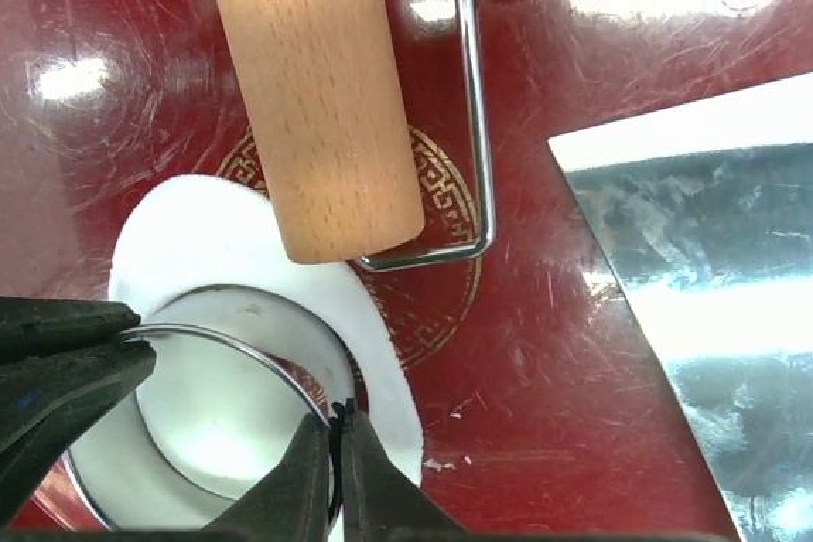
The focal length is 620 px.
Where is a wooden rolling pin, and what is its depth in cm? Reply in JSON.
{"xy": [310, 45], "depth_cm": 10.6}
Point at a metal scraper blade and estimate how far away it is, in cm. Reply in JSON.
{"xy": [759, 194], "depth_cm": 12.4}
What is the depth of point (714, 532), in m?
0.159
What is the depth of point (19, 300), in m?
0.118
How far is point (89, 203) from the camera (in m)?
0.159
